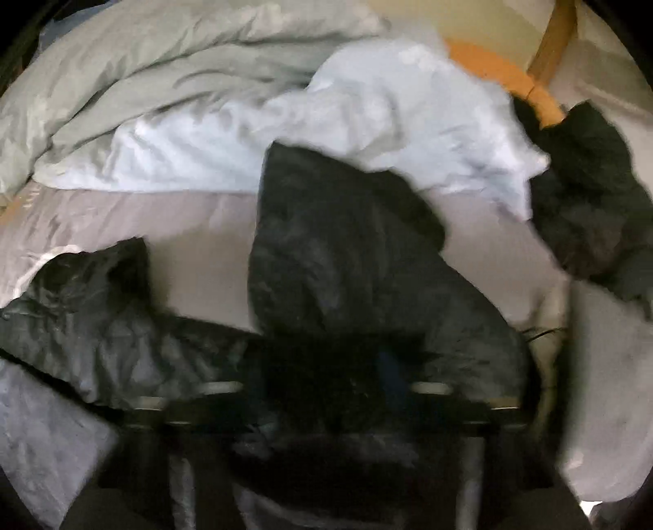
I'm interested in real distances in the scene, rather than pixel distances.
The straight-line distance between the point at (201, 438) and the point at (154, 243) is 0.20 m.
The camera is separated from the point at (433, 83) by 0.26 m.
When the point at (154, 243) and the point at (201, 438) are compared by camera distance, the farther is the point at (154, 243).
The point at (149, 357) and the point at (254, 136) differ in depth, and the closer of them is the point at (149, 357).
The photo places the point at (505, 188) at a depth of 0.30 m.
